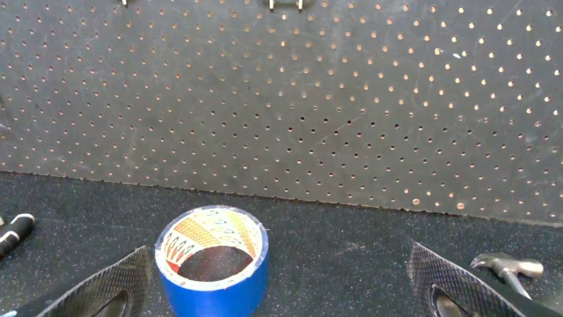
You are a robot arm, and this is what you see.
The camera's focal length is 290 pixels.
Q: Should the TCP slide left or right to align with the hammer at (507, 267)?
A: right
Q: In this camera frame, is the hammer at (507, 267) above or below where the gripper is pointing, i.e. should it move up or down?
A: down
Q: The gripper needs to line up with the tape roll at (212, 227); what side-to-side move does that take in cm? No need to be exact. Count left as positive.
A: 7
